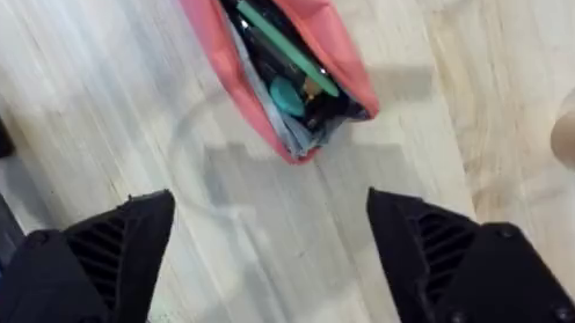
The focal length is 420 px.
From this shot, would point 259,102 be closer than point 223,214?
Yes

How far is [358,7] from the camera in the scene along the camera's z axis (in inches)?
15.12

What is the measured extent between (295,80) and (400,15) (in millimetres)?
111

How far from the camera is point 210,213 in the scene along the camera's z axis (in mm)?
433

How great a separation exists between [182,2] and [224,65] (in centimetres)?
6.8

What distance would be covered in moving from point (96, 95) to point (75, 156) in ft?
0.220

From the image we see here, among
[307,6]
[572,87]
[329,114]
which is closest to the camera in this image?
[307,6]

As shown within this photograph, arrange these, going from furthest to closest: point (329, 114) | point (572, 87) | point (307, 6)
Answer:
point (572, 87) > point (329, 114) > point (307, 6)

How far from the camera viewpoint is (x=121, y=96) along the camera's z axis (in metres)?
0.401

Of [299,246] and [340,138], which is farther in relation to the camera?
[299,246]

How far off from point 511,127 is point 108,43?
387 millimetres

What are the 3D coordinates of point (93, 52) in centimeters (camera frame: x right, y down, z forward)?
(-18.1, -10.2, 39.0)

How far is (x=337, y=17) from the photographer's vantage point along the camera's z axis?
1.061 ft

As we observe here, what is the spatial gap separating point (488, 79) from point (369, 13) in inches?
5.01

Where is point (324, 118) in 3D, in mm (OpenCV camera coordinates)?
(32, -38, 379)

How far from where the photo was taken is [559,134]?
0.408 meters

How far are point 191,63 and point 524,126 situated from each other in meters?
0.320

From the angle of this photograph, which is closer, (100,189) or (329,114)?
(329,114)

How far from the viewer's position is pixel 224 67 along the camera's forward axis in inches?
12.70

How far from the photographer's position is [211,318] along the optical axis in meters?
0.465

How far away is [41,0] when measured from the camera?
14.85 inches

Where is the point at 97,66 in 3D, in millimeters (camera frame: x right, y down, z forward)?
(-178, -89, 393)

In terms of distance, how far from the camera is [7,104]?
0.400m
